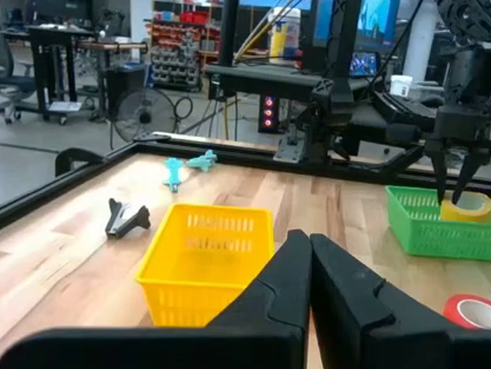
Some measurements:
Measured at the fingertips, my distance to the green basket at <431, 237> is 43.3 cm.
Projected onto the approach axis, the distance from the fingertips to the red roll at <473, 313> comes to 20.9 cm.
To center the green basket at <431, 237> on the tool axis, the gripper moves 19.3 cm right and 18.0 cm down.
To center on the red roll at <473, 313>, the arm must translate right.
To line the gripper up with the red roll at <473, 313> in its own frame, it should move 18.5 cm right and 19.1 cm down.
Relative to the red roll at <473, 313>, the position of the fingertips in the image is higher.
